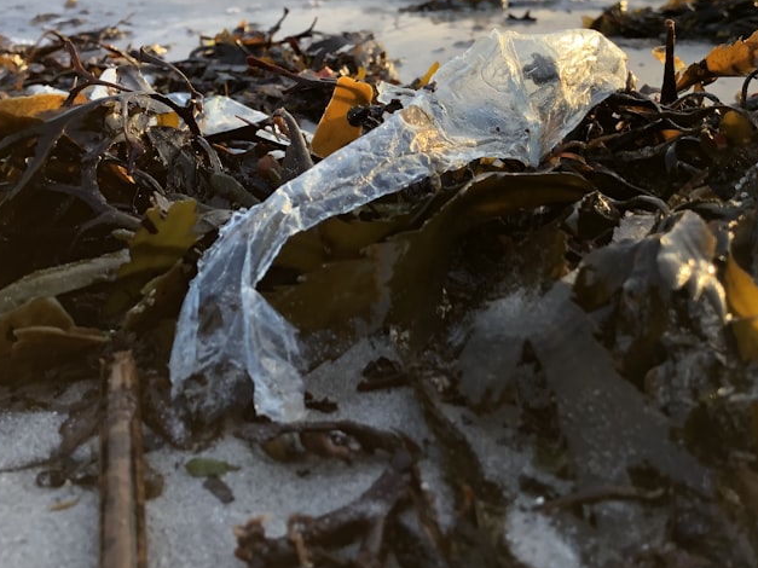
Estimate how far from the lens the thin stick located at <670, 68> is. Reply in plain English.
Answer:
From the viewpoint of this photo, the thin stick located at <670, 68> is 31.1 inches away.
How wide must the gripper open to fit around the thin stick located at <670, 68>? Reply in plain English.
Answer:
Measured across, the thin stick located at <670, 68> comes to 0.3 inches.
